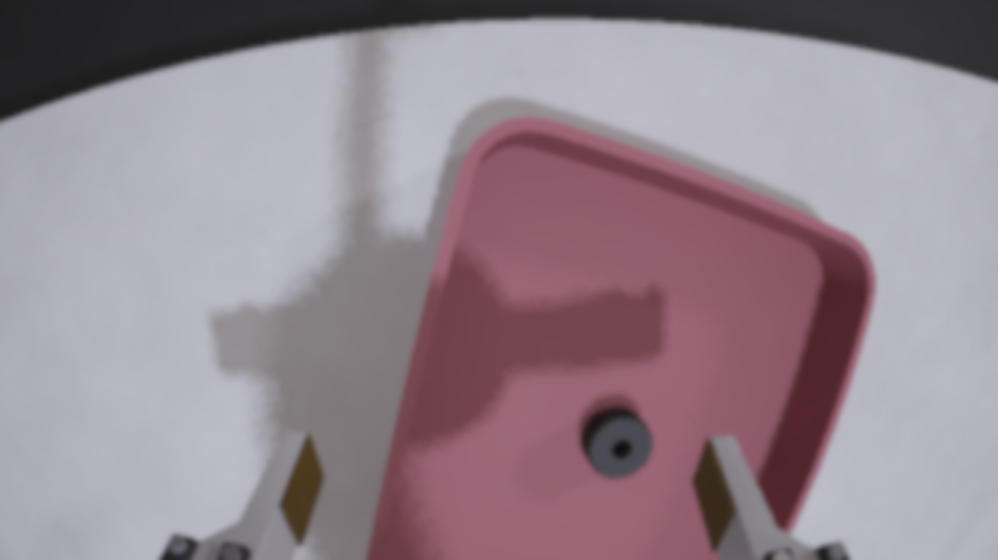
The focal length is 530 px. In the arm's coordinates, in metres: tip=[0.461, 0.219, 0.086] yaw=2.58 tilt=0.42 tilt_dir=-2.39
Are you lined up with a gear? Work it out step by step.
Gear: pixel (605, 434)
Going straight down, the gripper lands at: (490, 392)
Gap right in the picture ≈ 0.043 m
Gap up in the picture ≈ -0.013 m
Picture right, in the arm's axes = (cos(yaw), sin(yaw)) = (cos(2.58), sin(2.58)) = (-0.846, 0.533)
Picture up, in the arm's axes = (-sin(yaw), cos(yaw)) = (-0.533, -0.846)
Move = gap right * picture right + gap up * picture up = 0.043 * (-0.846, 0.533) + (-0.013) * (-0.533, -0.846) = (-0.029, 0.034) m
Goal = tip + move = (0.461, 0.219) + (-0.029, 0.034) = (0.432, 0.253) m
Distance to move = sqrt((-0.029)^2 + 0.034^2) = 0.045 m
Lined up (within 0.02 m)? 0.045 >= 0.02, so no
